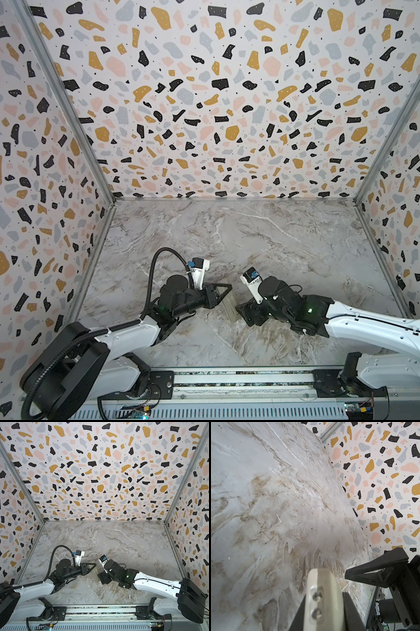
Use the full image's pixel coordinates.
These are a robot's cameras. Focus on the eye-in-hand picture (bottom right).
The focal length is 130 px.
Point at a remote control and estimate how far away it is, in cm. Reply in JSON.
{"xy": [323, 598], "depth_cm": 6.7}
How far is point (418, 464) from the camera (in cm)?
58.9
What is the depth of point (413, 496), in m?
0.616
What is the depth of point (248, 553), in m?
0.187
